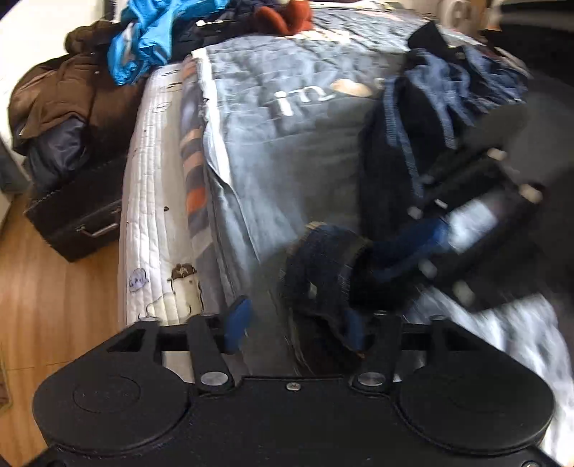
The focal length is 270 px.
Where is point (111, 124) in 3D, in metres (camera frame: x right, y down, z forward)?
(-0.434, -0.266, 0.487)

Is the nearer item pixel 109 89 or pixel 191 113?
pixel 191 113

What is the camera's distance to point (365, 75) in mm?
364

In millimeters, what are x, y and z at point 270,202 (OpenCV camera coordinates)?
(-19, -26, 206)

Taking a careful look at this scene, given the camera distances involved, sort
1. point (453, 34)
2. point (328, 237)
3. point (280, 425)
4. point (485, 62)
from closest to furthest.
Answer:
point (280, 425), point (328, 237), point (485, 62), point (453, 34)

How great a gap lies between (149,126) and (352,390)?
416 mm

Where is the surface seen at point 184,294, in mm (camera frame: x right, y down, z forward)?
(-82, 43, 187)

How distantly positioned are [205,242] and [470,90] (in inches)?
19.33

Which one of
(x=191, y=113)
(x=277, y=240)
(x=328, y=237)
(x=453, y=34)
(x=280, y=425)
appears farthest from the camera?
(x=453, y=34)

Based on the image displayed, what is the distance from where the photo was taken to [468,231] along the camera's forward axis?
7.41 inches

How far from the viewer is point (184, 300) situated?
18.3cm

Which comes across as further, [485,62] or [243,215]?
[485,62]

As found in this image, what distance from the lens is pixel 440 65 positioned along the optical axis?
0.303 meters

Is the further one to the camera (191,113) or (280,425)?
(191,113)

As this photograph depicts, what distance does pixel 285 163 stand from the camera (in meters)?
0.233

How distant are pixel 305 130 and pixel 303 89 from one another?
0.101m

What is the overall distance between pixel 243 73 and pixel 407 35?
707mm

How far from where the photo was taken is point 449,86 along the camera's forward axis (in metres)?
0.292

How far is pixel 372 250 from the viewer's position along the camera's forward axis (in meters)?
0.133

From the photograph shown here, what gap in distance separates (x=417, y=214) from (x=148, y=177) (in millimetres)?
269

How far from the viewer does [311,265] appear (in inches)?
5.52

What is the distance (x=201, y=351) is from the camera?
0.070 m

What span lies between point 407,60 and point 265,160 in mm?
387
